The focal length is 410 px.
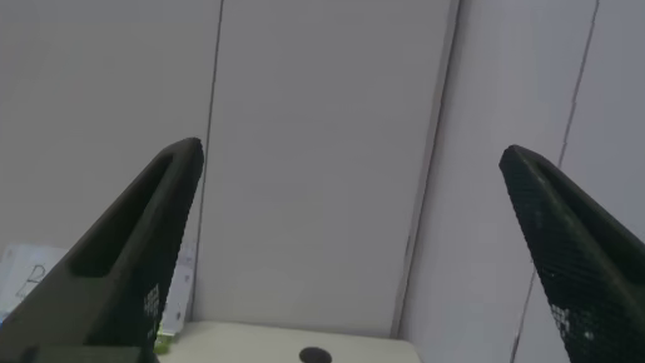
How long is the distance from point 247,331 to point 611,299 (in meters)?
0.78

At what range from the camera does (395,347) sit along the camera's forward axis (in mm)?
804

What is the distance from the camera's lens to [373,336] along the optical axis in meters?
0.84

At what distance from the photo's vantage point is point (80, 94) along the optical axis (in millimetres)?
702

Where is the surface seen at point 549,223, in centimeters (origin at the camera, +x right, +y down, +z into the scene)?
(5.6, 1.0, 10.0)

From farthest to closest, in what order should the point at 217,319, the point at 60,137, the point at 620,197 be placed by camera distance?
the point at 217,319 → the point at 60,137 → the point at 620,197

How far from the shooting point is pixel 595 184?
42.5 cm

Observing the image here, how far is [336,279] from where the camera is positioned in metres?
0.81

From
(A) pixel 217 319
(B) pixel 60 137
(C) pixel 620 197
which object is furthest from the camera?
(A) pixel 217 319

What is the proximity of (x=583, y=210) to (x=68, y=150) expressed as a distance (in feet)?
2.67

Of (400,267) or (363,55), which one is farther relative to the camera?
(400,267)

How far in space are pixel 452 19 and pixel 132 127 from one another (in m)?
0.61

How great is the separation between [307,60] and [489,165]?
1.163ft

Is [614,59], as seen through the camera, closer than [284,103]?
Yes

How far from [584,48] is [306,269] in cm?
57.5

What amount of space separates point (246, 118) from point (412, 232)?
39.0 centimetres

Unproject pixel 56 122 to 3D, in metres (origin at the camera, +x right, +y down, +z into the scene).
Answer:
(-0.470, -0.105, 0.709)

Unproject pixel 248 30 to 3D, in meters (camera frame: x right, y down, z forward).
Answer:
(-0.129, -0.263, 0.701)

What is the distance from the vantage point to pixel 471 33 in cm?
70.2

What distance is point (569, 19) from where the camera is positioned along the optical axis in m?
0.48

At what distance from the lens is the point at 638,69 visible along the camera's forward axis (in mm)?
388

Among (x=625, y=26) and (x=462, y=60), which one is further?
(x=462, y=60)

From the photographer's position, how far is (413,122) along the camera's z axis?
2.506ft
